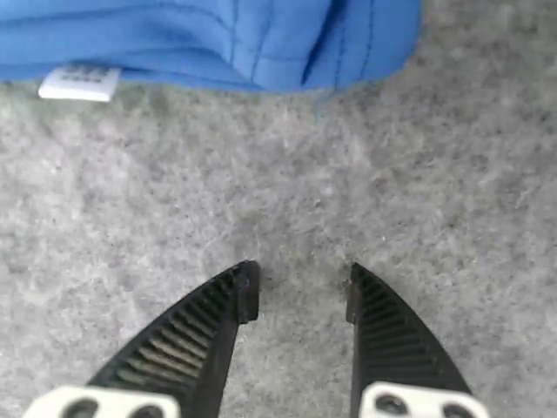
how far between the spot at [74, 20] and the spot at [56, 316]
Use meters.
0.089 m
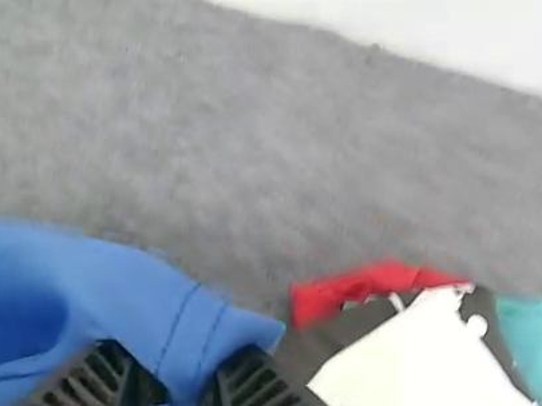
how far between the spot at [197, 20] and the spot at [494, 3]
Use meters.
0.220 m
